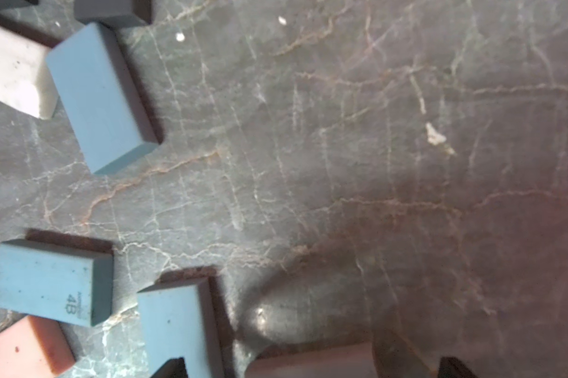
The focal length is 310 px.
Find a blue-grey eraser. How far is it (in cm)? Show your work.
Position in the image: (86, 63)
Endpoints: (67, 112), (135, 85)
Size in pixels = √((135 - 67)² + (112 - 85)²) = 73 px
Physical size ≈ 2.7 cm
Distance from the camera = focal length · physical size / size in pixels = 310 · 2.7 / 73 = 11.5 cm
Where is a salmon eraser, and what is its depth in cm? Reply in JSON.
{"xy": [24, 356], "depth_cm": 12.2}
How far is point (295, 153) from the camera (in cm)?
10.9
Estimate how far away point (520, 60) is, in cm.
9.4
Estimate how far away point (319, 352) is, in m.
0.107
